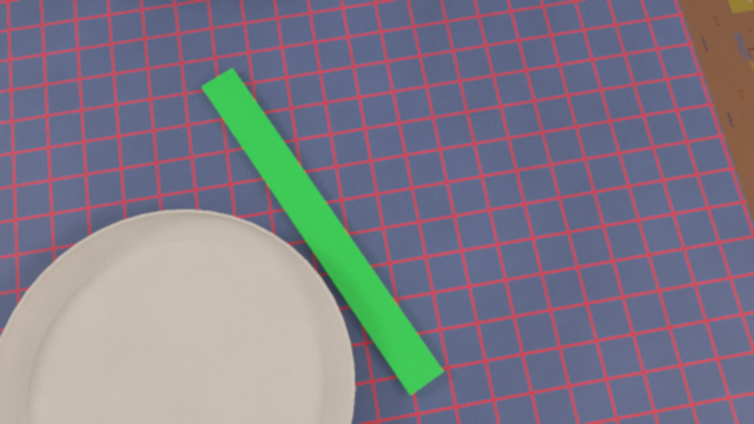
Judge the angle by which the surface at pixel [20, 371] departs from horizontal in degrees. 26
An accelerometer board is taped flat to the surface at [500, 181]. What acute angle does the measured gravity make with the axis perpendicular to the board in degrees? 0
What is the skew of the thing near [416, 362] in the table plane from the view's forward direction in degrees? 34
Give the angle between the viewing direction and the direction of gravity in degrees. 16
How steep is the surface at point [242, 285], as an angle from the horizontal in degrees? 0
